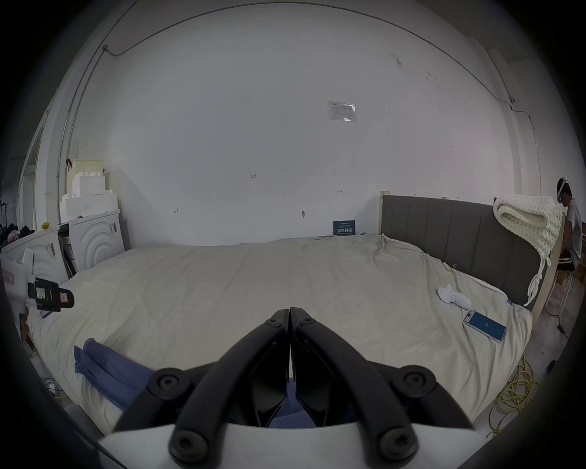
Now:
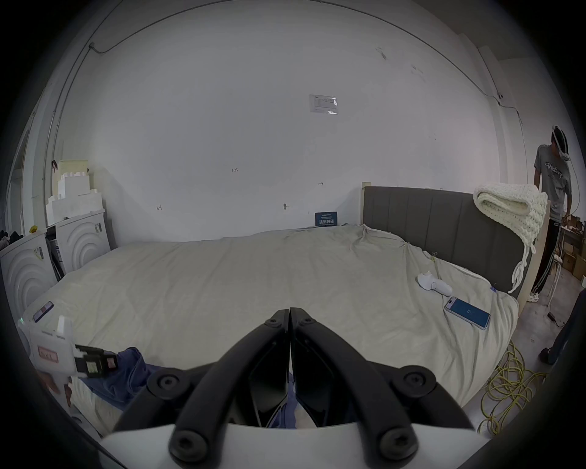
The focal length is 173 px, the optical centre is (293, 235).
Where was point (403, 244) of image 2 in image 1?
[423, 255]
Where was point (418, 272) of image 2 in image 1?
[438, 285]
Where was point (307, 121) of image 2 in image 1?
[326, 129]
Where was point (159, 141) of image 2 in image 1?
[177, 144]
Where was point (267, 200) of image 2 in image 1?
[286, 207]
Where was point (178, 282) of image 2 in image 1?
[196, 288]
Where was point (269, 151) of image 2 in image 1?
[288, 158]
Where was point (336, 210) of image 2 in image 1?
[354, 218]
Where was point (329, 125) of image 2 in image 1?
[348, 133]
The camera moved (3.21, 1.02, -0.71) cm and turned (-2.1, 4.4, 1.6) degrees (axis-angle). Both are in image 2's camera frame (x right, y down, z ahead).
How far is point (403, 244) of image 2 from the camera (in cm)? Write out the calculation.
Match in image 1: (423, 255)
Lens distortion: too large to triangulate
Depth by eye ≈ 72.9 cm
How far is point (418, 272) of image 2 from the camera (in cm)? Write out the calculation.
Match in image 1: (438, 285)
Lens distortion: too large to triangulate
Depth by eye ≈ 50.8 cm
